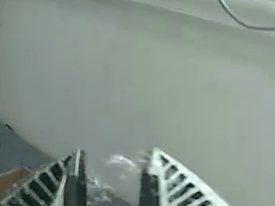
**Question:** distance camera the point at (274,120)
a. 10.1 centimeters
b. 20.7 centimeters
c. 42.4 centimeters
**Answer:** c. 42.4 centimeters

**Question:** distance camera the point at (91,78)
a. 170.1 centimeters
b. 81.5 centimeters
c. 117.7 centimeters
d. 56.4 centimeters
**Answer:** d. 56.4 centimeters

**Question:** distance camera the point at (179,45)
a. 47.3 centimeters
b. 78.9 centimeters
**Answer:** a. 47.3 centimeters

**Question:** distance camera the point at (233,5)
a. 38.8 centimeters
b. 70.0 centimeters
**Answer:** a. 38.8 centimeters

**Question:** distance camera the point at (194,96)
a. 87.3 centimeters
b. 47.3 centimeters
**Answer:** b. 47.3 centimeters

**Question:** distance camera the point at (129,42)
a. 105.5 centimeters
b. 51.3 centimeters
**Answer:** b. 51.3 centimeters

